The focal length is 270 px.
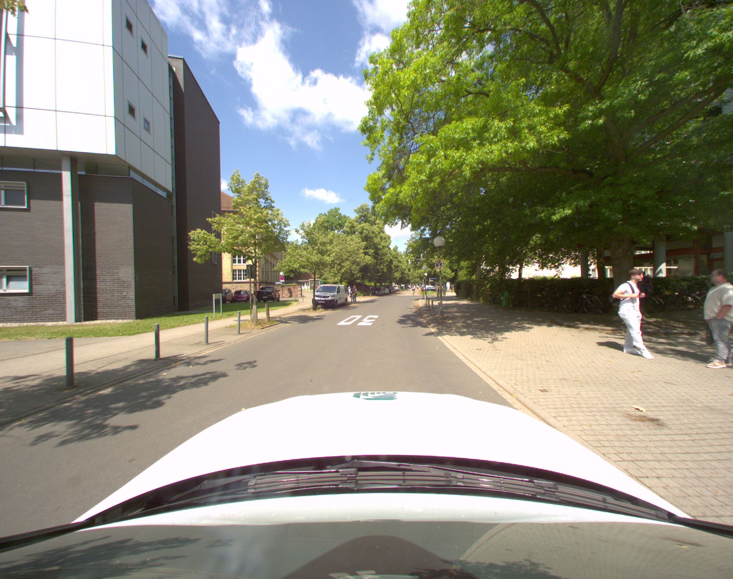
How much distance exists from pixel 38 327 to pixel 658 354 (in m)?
19.7

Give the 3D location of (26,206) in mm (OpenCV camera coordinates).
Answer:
(-16106, -3749, 12799)

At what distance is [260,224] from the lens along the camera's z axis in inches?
411

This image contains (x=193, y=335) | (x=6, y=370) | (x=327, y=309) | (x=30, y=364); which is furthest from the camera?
(x=327, y=309)

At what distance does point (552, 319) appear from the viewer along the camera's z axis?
10683 millimetres

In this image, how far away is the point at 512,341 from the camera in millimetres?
7212

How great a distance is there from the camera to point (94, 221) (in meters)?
13.2

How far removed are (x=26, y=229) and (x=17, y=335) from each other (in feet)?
22.7

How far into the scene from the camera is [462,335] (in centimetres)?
843

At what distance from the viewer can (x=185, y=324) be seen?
464 inches

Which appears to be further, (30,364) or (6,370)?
(30,364)

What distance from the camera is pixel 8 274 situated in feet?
41.4

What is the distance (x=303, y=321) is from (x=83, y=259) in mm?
10977

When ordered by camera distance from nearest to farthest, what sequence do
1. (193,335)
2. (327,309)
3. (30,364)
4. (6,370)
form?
(6,370), (30,364), (193,335), (327,309)

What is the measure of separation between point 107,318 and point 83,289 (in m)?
1.69

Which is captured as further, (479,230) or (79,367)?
(479,230)

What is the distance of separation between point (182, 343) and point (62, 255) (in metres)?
11.0

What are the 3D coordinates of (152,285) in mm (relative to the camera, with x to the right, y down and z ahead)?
(-12079, -144, 15120)

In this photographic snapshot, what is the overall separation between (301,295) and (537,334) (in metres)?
37.6

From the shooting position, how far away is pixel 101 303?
43.7ft

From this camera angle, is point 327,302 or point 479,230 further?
point 327,302

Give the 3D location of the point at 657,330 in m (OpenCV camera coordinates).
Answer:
(7.76, 1.15, 7.46)

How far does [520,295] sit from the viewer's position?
16866mm
